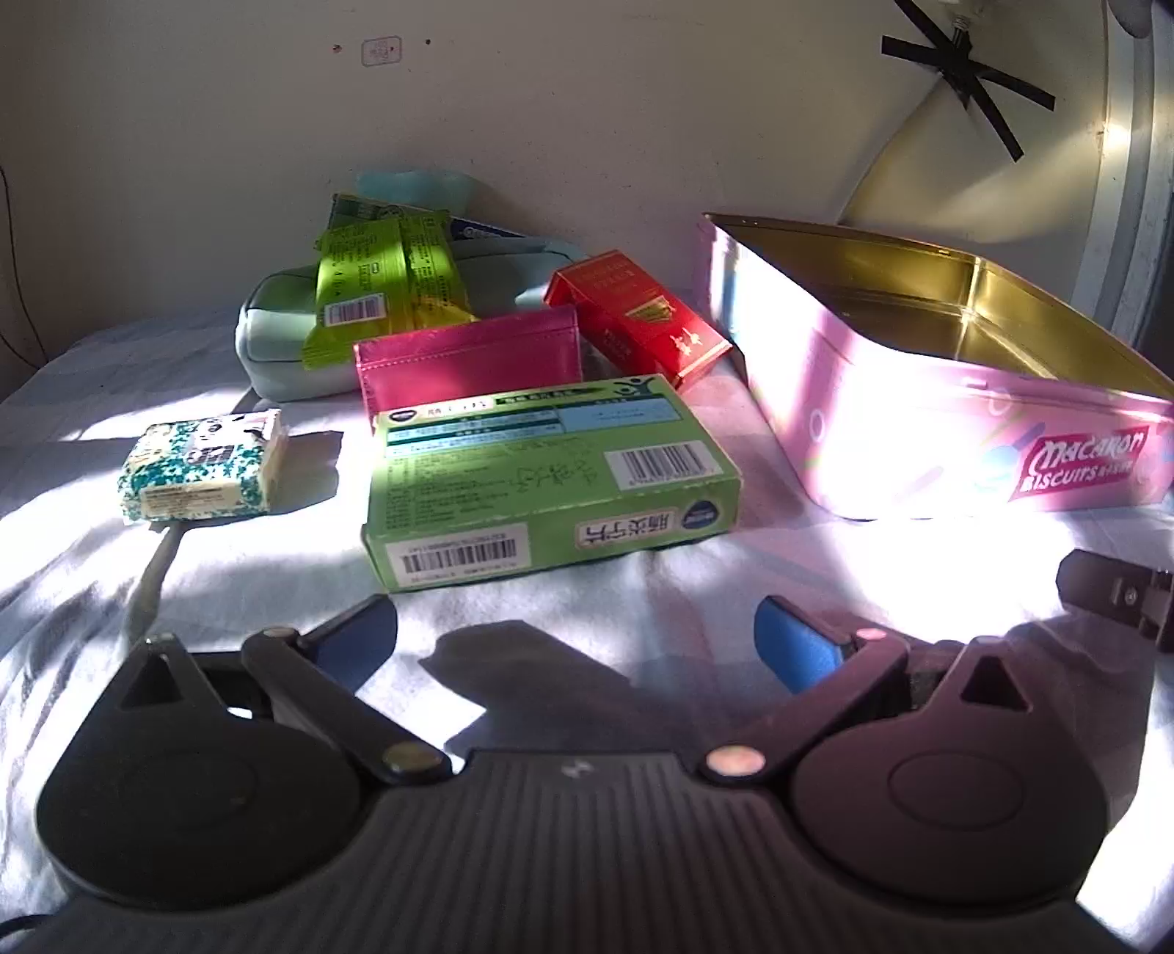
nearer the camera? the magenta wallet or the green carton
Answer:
The green carton.
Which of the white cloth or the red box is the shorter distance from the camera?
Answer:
The white cloth.
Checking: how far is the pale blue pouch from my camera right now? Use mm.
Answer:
Approx. 258 millimeters.
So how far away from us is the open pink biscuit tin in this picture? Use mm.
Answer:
Approx. 177 millimeters.
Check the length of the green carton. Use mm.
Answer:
Approx. 121 millimeters.
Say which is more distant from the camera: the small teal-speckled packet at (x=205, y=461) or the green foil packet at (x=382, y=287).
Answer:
The green foil packet.
